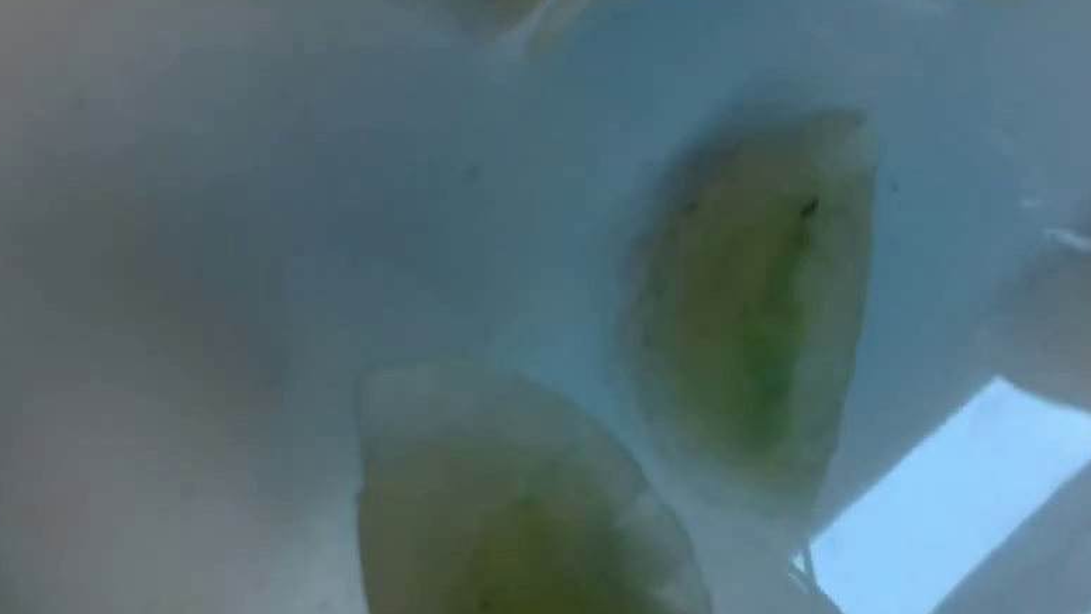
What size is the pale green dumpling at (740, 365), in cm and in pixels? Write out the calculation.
Real span ≈ 4.6 cm
Opposite edges: (721, 497), (776, 130)
Span in the image = √((776 - 721)² + (497 - 130)²) = 371 px
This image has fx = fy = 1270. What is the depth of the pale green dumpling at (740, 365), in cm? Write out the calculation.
Depth = focal length · real span / span in the image = 1270 · 4.6 / 371 = 15.7 cm
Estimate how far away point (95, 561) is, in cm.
14.0
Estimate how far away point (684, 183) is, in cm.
15.2
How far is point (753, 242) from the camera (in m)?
0.152
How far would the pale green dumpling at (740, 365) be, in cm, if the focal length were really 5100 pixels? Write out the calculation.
Depth = focal length · real span / span in the image = 5100 · 4.6 / 371 = 63.2 cm
